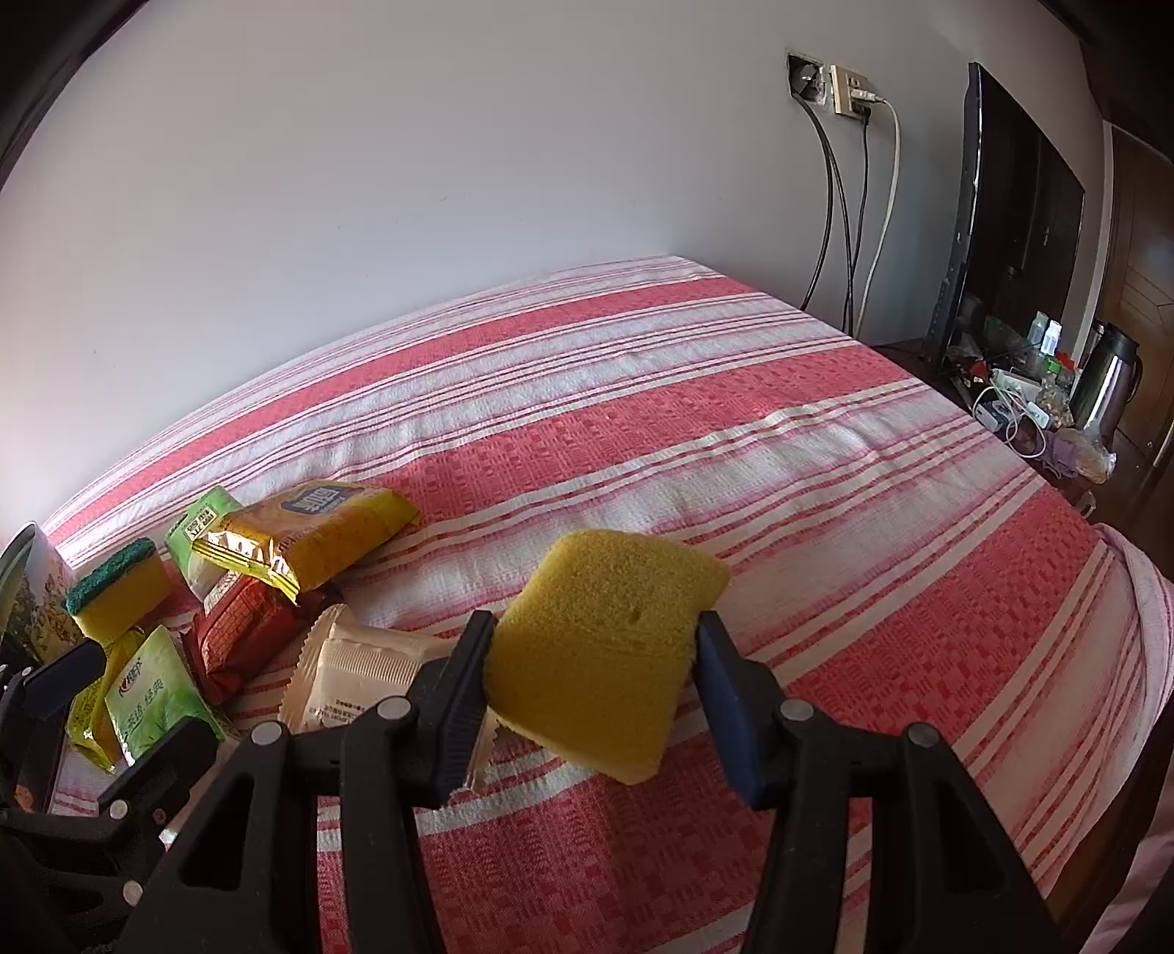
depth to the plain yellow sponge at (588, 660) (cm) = 9.9
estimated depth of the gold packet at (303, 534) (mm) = 124
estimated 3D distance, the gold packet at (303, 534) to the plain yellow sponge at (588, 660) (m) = 0.099
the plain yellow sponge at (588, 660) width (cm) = 4.6
